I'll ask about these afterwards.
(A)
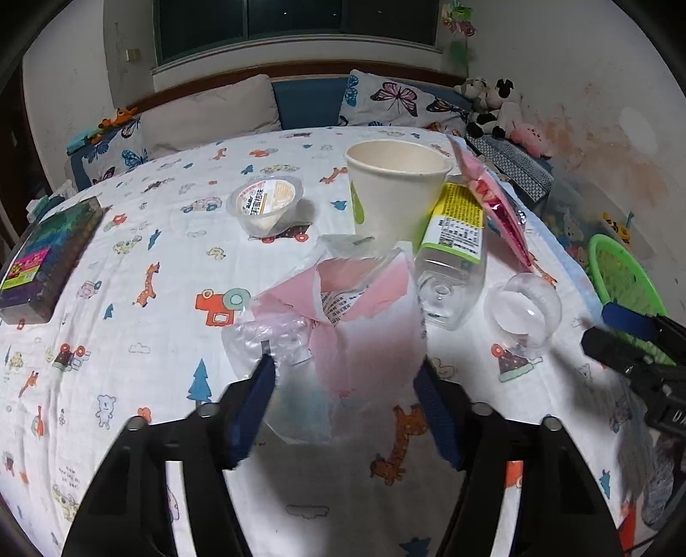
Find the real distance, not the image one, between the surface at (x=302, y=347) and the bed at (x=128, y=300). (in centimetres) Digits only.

17.5

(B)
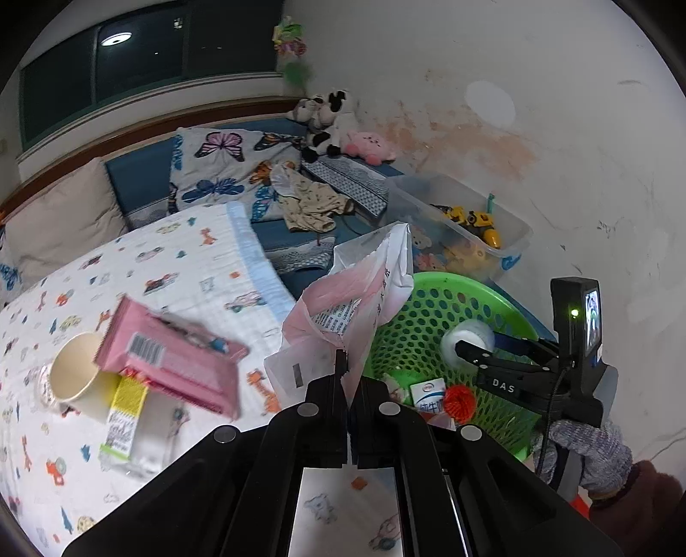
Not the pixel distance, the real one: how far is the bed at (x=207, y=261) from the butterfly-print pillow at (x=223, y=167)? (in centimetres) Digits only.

78.8

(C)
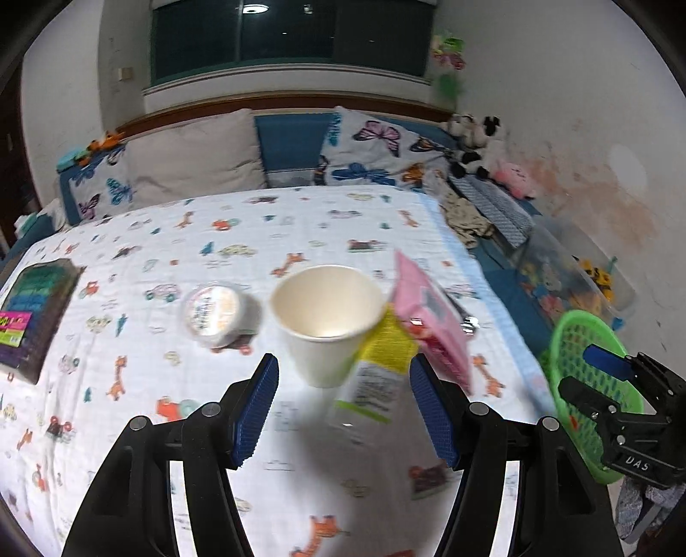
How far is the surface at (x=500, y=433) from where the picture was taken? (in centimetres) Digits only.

5.9

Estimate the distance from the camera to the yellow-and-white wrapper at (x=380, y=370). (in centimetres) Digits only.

17.0

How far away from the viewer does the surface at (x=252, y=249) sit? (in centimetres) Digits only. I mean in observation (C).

33.3

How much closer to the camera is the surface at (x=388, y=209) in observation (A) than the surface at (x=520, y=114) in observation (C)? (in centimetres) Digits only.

66.1

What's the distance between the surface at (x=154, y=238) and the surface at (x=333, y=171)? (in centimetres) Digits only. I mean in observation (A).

23.0

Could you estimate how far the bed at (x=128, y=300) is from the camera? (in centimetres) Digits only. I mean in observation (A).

18.0

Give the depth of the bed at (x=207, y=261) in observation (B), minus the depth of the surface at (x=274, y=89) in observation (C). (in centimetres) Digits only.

-96.8

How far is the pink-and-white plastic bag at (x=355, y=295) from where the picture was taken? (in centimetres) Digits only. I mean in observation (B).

13.9

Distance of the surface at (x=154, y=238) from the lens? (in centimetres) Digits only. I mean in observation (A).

23.1

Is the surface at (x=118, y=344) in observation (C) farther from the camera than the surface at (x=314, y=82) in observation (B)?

No.

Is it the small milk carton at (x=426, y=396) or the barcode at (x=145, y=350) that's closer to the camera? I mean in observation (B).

barcode

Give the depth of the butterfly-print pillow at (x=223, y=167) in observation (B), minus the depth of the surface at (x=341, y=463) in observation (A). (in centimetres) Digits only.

79.7

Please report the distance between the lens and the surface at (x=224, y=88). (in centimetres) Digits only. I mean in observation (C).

121.5

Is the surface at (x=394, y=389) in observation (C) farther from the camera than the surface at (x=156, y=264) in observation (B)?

No.

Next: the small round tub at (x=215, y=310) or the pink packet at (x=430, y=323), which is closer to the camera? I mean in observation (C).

pink packet

